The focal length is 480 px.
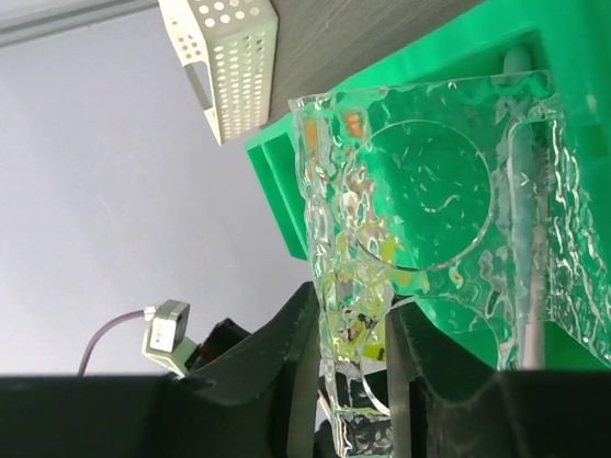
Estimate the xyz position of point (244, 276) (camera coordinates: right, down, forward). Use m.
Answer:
(-0.116, 0.092, 0.943)

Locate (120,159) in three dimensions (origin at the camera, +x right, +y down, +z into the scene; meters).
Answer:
(-0.316, -0.120, 0.861)

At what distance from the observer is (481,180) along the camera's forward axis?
11.7 cm

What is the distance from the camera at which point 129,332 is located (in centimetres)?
90.4

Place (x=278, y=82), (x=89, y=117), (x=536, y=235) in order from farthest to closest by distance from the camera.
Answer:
(x=89, y=117), (x=278, y=82), (x=536, y=235)

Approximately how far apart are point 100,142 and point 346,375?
2.690ft

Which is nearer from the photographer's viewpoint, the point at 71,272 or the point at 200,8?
the point at 200,8

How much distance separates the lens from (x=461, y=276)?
122 mm

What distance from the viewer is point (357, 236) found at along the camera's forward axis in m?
0.127

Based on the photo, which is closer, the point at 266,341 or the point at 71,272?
the point at 266,341

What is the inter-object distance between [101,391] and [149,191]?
887 millimetres

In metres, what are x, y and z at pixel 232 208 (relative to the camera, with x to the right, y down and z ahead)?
(-0.135, -0.038, 0.918)

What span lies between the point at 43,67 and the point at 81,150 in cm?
14.0

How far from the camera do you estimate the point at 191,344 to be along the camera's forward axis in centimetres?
51.2

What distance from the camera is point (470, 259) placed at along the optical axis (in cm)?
12.0

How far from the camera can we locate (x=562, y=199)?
10.9 centimetres

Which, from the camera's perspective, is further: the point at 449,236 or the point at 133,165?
the point at 133,165

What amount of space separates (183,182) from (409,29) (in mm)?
681

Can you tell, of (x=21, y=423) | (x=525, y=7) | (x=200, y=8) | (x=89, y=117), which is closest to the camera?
(x=21, y=423)

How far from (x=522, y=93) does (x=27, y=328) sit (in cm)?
93.7

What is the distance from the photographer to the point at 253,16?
48.3cm

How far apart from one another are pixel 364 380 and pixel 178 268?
0.815 m

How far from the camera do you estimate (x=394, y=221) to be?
0.404ft
